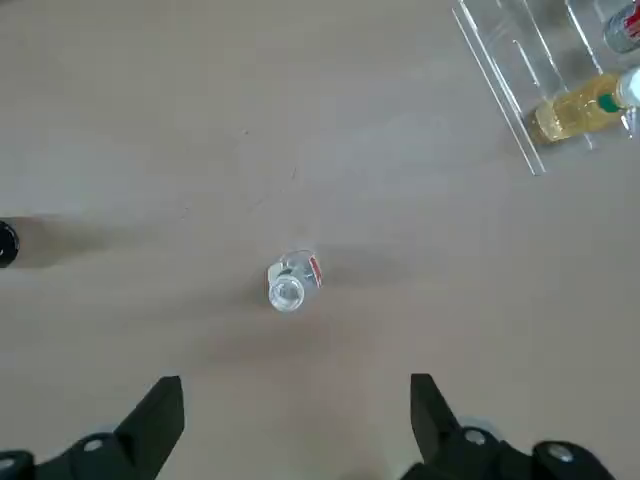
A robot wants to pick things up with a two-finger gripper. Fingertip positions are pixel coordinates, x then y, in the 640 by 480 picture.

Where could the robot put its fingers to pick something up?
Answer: [[286, 264], [292, 312]]

